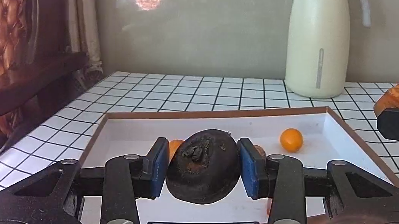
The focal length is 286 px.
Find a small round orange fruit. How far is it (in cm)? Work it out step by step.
Position in the image: (291, 140)
Opposite edges: (282, 149), (300, 131)
Span in the image = √((300 − 282)² + (149 − 131)²) = 25 px
Physical span ≈ 3.4 cm
Distance from the camera = focal length × physical span ÷ span in the image = 286 × 3.4 ÷ 25 = 38.9 cm
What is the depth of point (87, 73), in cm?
74.1
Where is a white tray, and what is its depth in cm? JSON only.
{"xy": [337, 128], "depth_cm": 37.0}
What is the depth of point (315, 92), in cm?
54.2
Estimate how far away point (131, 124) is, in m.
0.399
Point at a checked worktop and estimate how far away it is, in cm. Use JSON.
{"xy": [204, 90], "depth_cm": 60.7}
